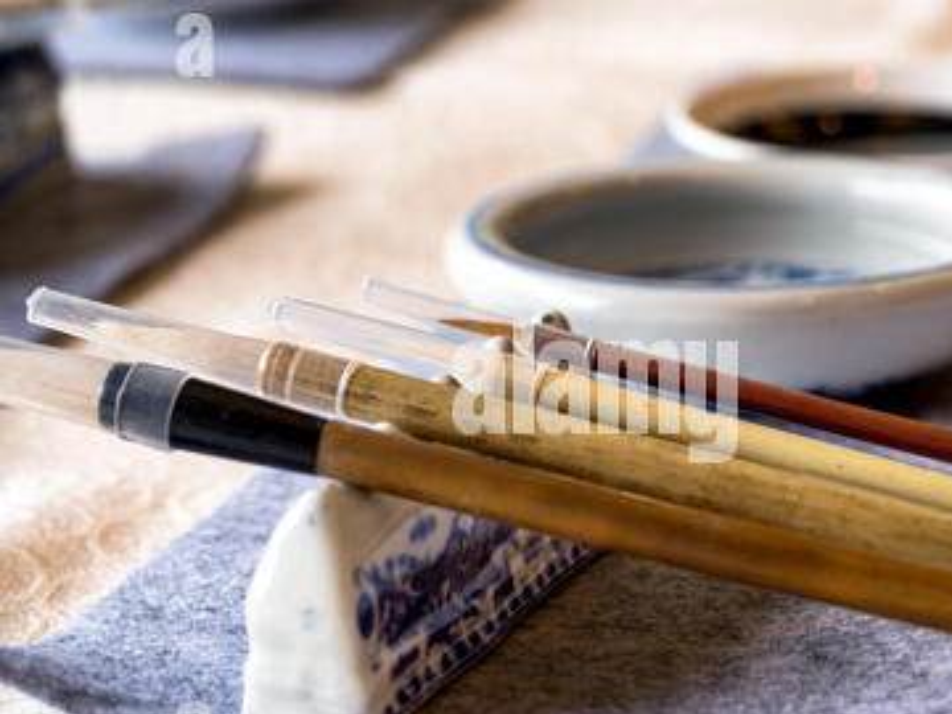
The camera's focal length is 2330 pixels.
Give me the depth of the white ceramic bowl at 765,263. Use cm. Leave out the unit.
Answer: 42.3
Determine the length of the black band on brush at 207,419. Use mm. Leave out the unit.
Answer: 27
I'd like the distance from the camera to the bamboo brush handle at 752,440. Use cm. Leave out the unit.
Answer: 29.8
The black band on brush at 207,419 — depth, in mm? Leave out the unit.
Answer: 281
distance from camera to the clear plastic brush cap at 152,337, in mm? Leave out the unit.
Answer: 299
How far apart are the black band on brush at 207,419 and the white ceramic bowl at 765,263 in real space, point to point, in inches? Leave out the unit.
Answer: 6.5
